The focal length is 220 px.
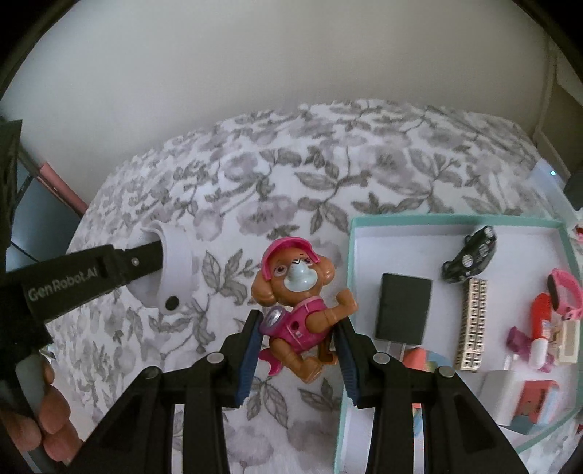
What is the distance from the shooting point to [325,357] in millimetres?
109

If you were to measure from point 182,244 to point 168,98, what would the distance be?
1.892ft

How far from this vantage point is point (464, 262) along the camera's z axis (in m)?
0.142

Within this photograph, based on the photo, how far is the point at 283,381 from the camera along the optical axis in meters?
0.175

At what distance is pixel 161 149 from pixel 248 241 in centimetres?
49.2

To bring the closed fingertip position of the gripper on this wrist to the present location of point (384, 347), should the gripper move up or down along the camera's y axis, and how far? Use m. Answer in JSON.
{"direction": "down", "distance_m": 0.037}

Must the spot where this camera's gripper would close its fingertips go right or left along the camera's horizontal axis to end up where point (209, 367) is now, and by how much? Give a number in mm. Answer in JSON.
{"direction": "left", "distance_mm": 33}

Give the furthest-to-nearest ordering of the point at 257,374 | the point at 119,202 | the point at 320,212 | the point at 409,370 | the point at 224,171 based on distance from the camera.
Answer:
the point at 119,202 → the point at 224,171 → the point at 320,212 → the point at 257,374 → the point at 409,370

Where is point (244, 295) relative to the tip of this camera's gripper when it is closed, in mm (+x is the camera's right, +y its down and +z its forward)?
(-53, 3, 94)

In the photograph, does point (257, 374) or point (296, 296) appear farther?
point (257, 374)

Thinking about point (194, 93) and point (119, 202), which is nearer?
point (194, 93)

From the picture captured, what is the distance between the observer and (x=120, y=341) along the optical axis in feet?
0.789

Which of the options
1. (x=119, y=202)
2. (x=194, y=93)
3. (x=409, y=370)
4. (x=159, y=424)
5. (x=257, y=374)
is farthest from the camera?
(x=119, y=202)

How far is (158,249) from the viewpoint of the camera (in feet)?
0.395

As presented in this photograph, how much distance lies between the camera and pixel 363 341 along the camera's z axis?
90 mm

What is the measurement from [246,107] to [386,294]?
19.77 inches

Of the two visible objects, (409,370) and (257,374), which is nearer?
(409,370)

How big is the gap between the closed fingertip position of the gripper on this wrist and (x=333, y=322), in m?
0.030

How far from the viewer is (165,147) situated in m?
0.489

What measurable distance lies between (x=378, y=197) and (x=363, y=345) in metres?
0.190

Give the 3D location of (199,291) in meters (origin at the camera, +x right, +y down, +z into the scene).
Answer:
(-0.110, 0.040, 0.240)

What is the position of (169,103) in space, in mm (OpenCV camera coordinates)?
(-337, -413, 425)

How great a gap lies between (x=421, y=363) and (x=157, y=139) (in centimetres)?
79.8

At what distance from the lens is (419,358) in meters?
0.133

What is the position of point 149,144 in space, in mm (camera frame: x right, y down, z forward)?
(-479, -370, 555)

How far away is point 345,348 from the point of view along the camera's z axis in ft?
0.294

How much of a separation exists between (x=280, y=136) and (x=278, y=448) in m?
0.416
